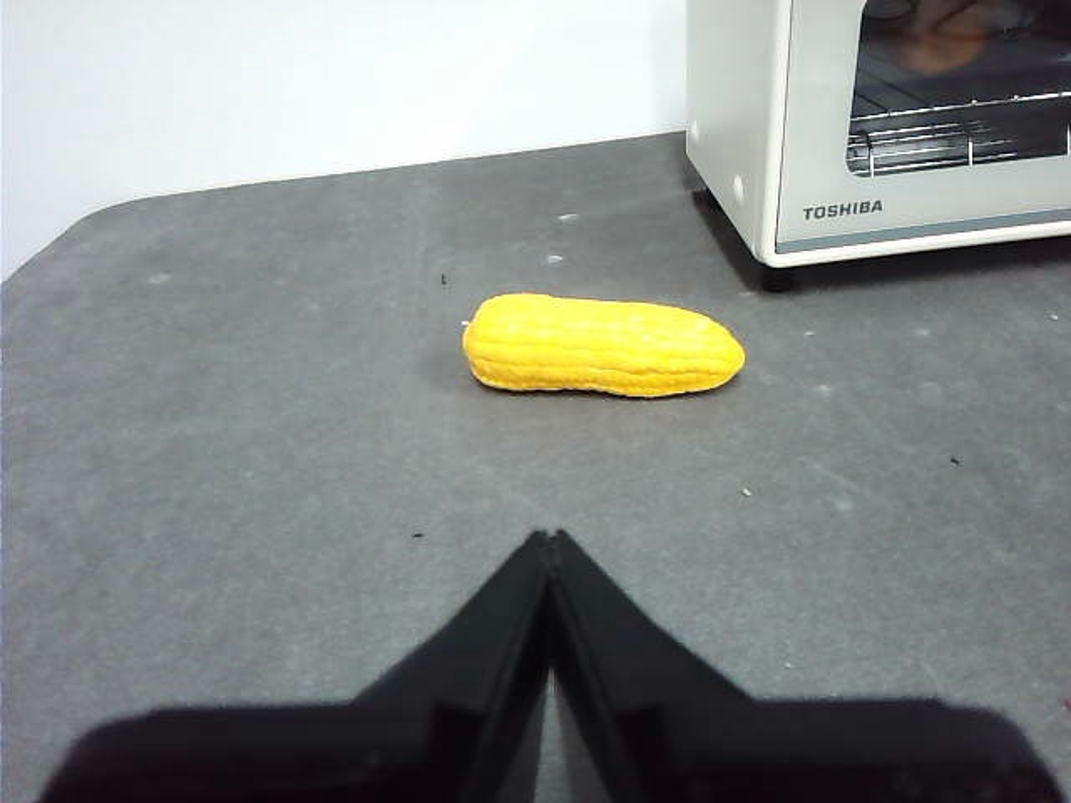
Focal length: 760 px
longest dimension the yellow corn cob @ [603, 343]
It's about 5 inches long.

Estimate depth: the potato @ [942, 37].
14 inches from the camera.

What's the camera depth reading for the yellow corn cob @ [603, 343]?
Depth: 14 inches.

